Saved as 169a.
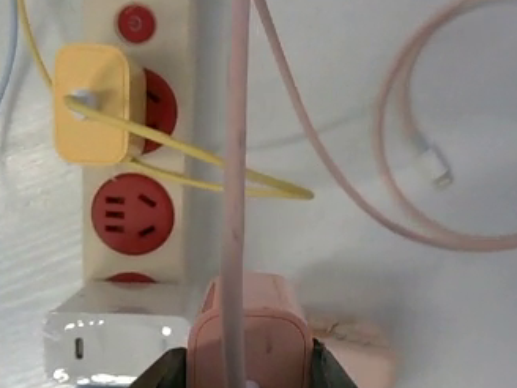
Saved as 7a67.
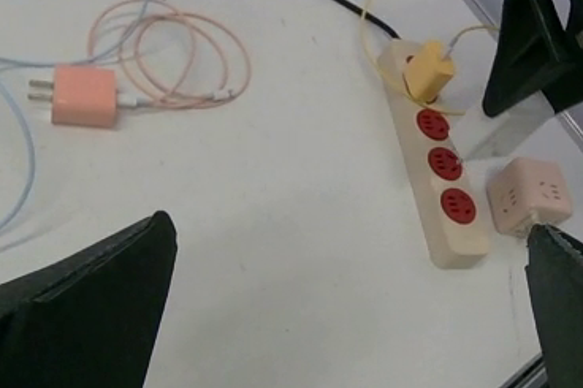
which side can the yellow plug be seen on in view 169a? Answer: left
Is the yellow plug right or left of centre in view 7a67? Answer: right
